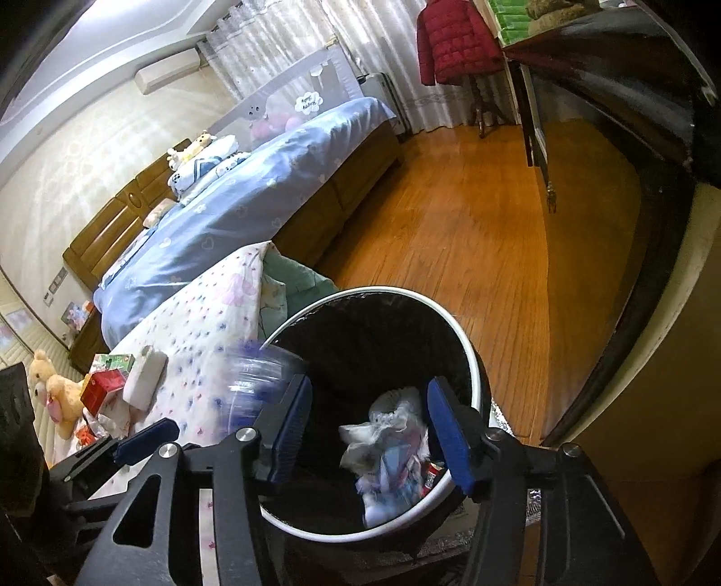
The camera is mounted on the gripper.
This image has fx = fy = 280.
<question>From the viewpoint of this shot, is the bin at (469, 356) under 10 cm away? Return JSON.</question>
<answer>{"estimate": false}</answer>
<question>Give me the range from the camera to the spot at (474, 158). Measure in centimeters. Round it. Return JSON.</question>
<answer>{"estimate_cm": 134}</answer>
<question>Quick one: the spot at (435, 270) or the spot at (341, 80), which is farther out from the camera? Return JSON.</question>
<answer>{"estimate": "spot at (341, 80)"}</answer>
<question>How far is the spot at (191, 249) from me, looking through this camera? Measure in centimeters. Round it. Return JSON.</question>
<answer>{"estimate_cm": 64}</answer>
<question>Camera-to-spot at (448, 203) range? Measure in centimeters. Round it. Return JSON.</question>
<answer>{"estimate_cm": 112}</answer>
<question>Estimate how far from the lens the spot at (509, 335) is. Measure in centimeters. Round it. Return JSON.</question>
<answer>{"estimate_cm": 64}</answer>
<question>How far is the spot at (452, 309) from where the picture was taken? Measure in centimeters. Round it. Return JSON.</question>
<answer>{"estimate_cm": 77}</answer>
